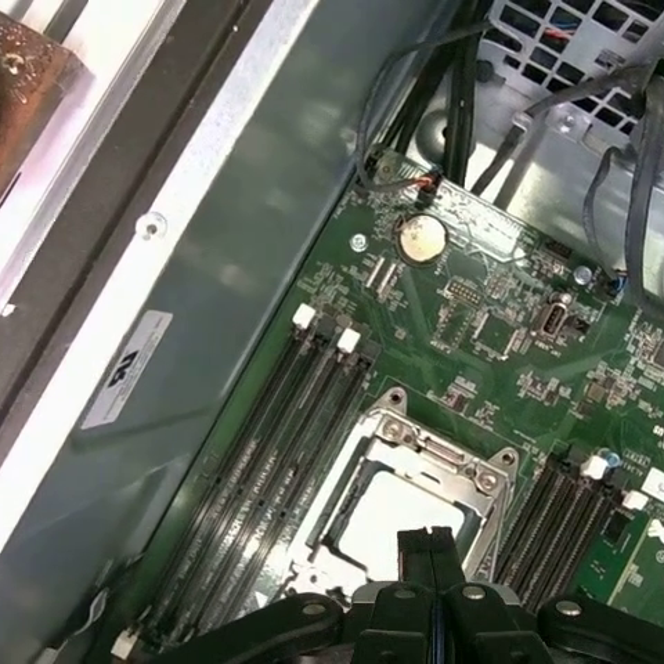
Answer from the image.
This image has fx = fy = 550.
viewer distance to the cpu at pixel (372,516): 22.7 centimeters
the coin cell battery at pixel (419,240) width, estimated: 2.1 centimeters
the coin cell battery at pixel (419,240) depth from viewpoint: 23.6 centimeters
